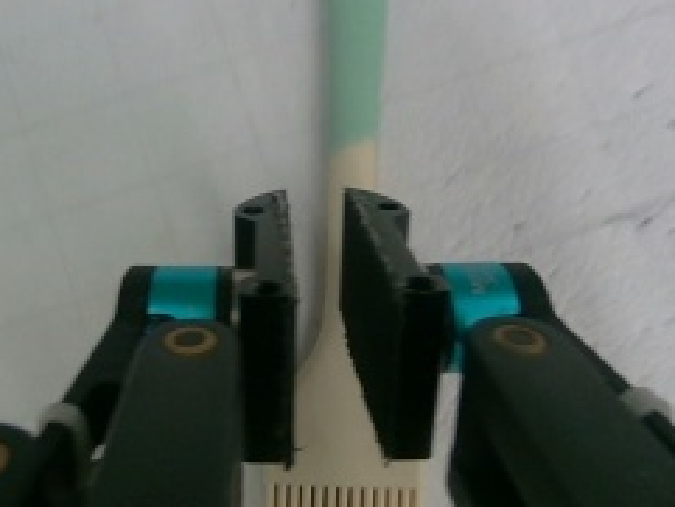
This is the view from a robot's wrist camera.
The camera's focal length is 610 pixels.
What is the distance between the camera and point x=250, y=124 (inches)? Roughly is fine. 5 inches
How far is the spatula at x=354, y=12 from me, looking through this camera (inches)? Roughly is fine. 5 inches
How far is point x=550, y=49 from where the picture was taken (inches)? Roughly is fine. 5 inches
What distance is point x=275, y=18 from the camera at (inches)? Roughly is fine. 5 inches
